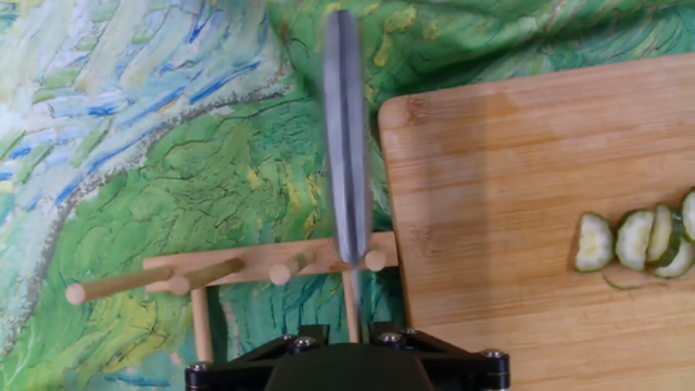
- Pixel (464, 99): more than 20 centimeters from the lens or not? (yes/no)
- Yes
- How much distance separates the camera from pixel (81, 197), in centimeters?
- 32.3 centimeters
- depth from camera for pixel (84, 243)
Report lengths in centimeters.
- 32.2 centimeters
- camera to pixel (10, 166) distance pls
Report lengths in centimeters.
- 32.3 centimeters
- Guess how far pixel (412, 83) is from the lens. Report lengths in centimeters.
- 30.7 centimeters
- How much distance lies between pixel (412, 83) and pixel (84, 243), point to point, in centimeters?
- 23.6 centimeters
